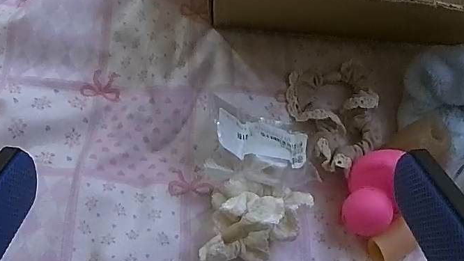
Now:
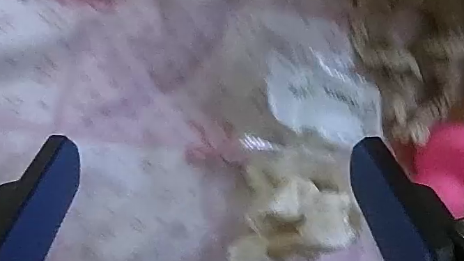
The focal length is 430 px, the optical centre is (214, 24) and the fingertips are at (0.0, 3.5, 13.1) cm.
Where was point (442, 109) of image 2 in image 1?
[365, 147]
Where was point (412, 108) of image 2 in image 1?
[336, 146]
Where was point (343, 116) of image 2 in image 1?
[275, 148]
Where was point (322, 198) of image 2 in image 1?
[260, 200]
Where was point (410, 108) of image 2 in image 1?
[334, 147]
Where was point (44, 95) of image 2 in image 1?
[69, 152]
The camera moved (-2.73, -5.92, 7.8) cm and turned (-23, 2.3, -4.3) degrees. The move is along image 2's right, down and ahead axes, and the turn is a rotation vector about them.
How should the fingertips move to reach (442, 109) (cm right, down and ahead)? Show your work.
Same point in image 1: (365, 147)
Lens distortion: large, but it mostly cancels out here
With the camera's turn undone = (365, 147) rotated by (23, -2.3, 4.3) degrees = (338, -20)
Shift in y = -20 - 109 = -129 px
Pixels from centre = -20 - 24 = -44 px
Depth = (focal length · move down - pixels from centre · move ahead) / shift = (430 · (-5.92) - (-44) · 7.8) / (-129) = (-2545.6 - (-343.2)) / (-129) = -2202.4 / (-129) = 17.1 cm
Right of the camera ≈ 10.2 cm
Down from the camera ≈ 3.8 cm
Offset = (right, down, depth) - fingertips = (10.2, 3.8, 17.1) - (0.0, 3.5, 13.1) = (10.2, 0.3, 4.0) cm
Is that point where the fingertips would close? no
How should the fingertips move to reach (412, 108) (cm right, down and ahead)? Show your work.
Same point in image 1: (336, 146)
Lens distortion: large, but it mostly cancels out here
With the camera's turn undone = (336, 146) rotated by (23, -2.3, 4.3) degrees = (311, -22)
Shift in y = -22 - 108 = -130 px
Pixels from centre = -22 - 24 = -46 px
Depth = (focal length · move down - pixels from centre · move ahead) / shift = (430 · (-5.92) - (-46) · 7.8) / (-130) = (-2545.6 - (-358.8)) / (-130) = -2186.8 / (-130) = 16.8 cm
Right of the camera ≈ 8.5 cm
Down from the camera ≈ 3.6 cm
Offset = (right, down, depth) - fingertips = (8.5, 3.6, 16.8) - (0.0, 3.5, 13.1) = (8.5, 0.1, 3.7) cm
Is that point where the fingertips would close? no
